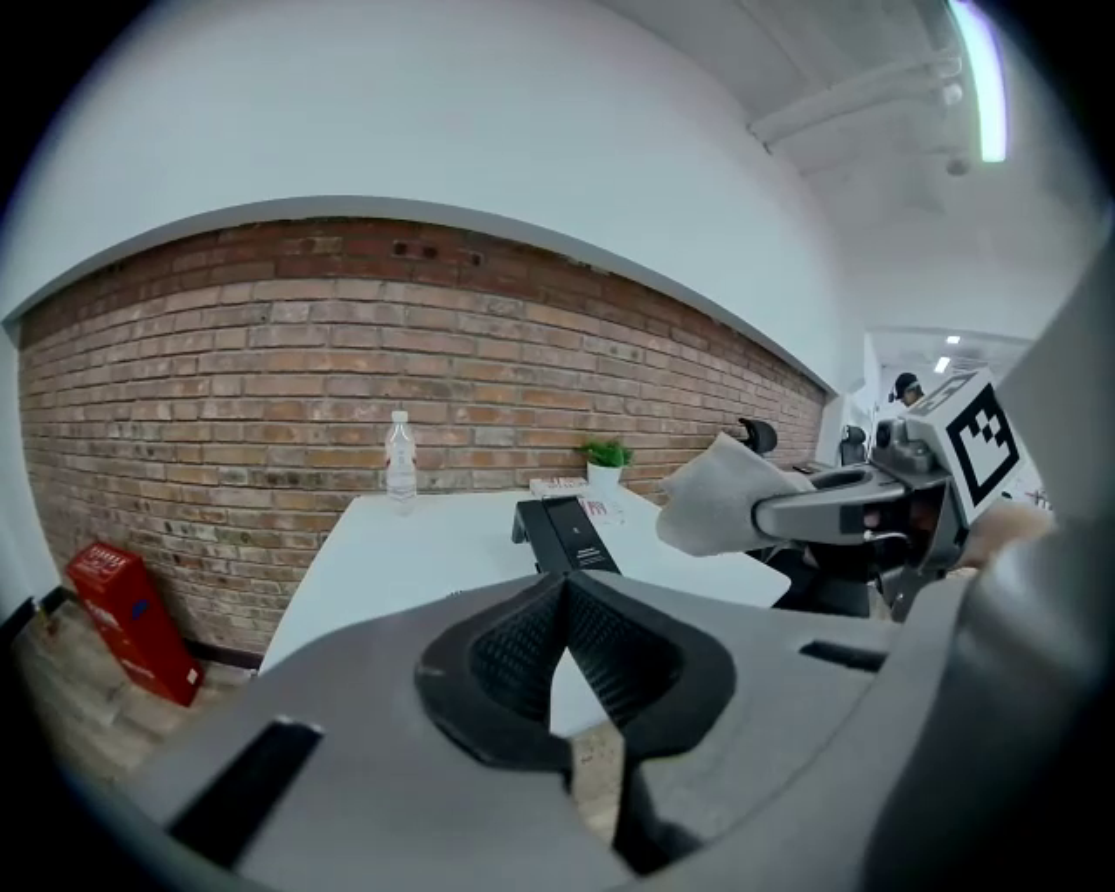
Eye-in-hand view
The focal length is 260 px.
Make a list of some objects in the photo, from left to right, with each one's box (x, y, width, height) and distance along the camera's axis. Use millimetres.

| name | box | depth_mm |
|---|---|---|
| clear plastic bottle | [385, 411, 31, 103] | 490 |
| green potted plant | [577, 439, 57, 56] | 759 |

